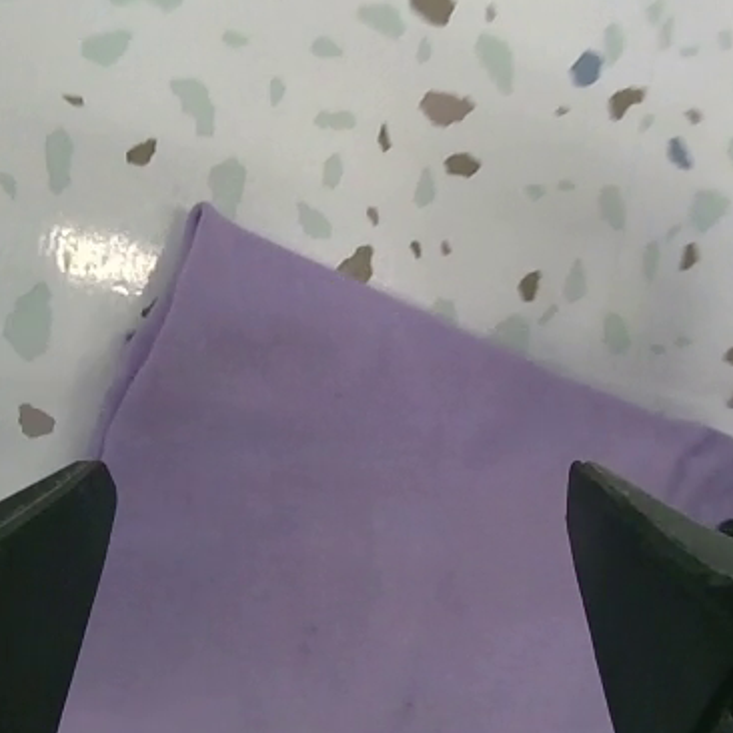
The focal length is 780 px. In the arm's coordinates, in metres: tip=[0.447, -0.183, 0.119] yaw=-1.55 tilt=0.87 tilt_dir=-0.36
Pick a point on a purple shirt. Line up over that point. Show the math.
Purple shirt: at (367, 565)
Going straight down, the gripper lands at: (220, 417)
Gap right in the picture ≈ 0.048 m
Gap up in the picture ≈ -0.052 m
Picture right, in the arm's axes = (cos(yaw), sin(yaw)) = (cos(-1.55), sin(-1.55)) = (0.021, -1.000)
Picture up, in the arm's axes = (-sin(yaw), cos(yaw)) = (1.000, 0.021)
Move = gap right × picture right + gap up × picture up = 0.048 × (0.021, -1.000) + (-0.052) × (1.000, 0.021) = (-0.051, -0.049) m
New position = tip + move = (0.447, -0.183) + (-0.051, -0.049) = (0.396, -0.232) m
Distance to move = √((-0.051)² + (-0.049)²) = 0.071 m
Lined up already (within 0.02 m)? 0.071 ≥ 0.02, so no
